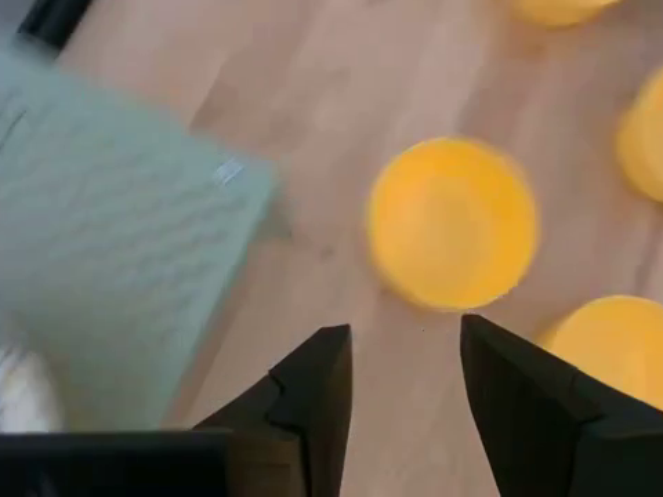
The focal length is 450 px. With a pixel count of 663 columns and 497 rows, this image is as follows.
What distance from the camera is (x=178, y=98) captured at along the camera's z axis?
34.9cm

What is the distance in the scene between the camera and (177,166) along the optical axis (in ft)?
0.67

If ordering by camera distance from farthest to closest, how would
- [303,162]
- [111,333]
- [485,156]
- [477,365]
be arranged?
1. [303,162]
2. [485,156]
3. [111,333]
4. [477,365]

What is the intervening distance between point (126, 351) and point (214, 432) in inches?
6.79

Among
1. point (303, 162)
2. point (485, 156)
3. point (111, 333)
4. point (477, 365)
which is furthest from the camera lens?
point (303, 162)

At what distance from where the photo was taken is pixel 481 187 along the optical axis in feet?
1.08

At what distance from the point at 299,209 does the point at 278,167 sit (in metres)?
0.04

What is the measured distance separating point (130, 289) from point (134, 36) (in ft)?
0.82

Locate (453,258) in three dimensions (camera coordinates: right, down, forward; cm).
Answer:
(9.4, 0.8, 33.9)

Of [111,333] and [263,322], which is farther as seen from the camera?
[263,322]

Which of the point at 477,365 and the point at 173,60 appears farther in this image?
the point at 173,60

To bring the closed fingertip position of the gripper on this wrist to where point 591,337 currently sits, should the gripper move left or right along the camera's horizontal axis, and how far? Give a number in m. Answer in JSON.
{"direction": "right", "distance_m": 0.182}

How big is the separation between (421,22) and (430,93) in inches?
2.46

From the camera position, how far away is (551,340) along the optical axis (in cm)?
31.1

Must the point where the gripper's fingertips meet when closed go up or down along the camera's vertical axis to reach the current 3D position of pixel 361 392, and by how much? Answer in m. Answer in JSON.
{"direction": "down", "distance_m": 0.085}

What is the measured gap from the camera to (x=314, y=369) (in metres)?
0.08

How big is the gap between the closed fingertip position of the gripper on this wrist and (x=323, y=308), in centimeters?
22.6

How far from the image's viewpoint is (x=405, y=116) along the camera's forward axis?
35.6 centimetres

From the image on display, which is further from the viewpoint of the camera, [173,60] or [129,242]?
[173,60]

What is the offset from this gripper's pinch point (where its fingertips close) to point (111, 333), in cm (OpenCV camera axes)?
(-10.9, 1.5, 8.2)

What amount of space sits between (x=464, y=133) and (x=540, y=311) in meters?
0.15

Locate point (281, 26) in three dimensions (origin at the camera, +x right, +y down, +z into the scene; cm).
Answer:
(-4.0, -17.8, 36.2)

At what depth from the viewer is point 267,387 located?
71 millimetres

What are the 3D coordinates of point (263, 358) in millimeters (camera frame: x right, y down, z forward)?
(-49, 79, 325)

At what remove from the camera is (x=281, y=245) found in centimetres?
33.7

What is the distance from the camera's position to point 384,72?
14.19 inches

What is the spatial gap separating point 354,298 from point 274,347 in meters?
0.07
